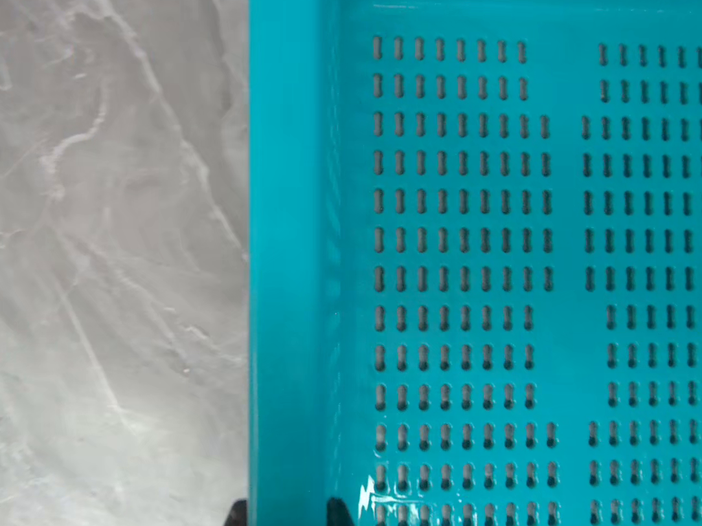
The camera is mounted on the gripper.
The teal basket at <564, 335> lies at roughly 19.5 centimeters from the camera.
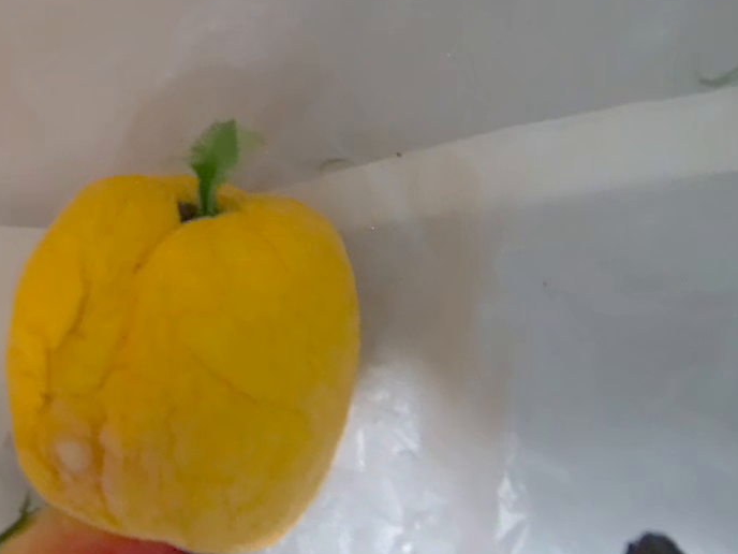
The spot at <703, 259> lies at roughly 12.8 centimeters from the camera.
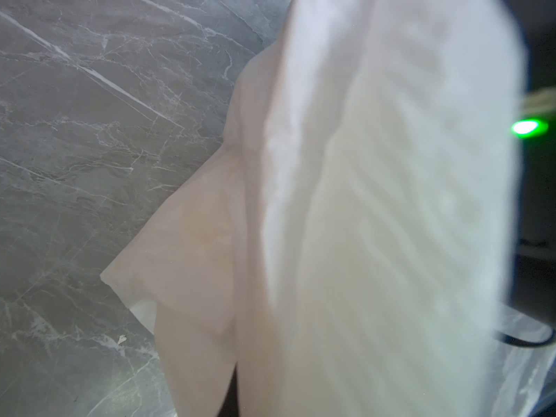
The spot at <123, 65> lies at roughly 25.8 centimeters from the camera.
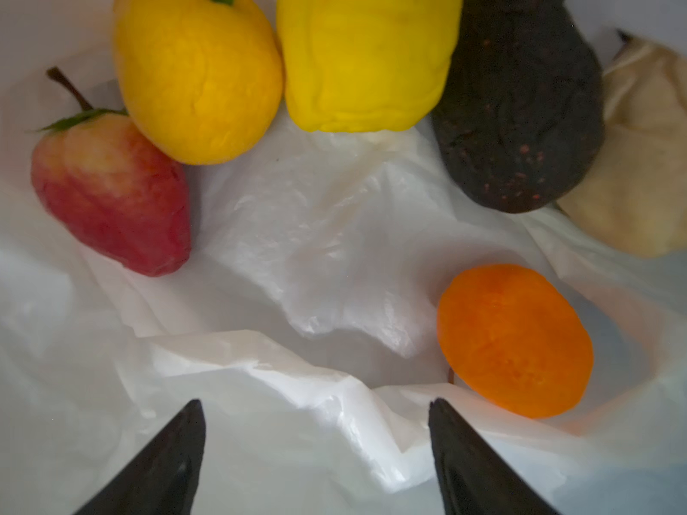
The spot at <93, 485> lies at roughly 16.9 centimeters from the camera.
